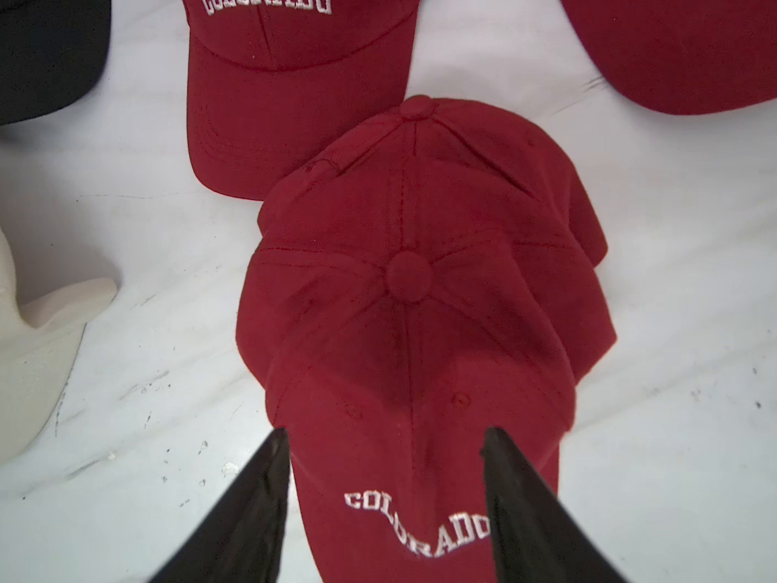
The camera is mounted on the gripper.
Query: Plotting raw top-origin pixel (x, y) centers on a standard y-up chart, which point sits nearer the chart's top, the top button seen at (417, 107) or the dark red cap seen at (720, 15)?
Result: the top button
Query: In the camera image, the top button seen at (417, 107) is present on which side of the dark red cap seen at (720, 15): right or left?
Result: left
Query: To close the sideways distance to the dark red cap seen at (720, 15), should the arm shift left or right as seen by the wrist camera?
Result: right
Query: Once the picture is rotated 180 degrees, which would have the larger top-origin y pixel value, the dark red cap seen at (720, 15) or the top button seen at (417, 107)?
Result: the dark red cap
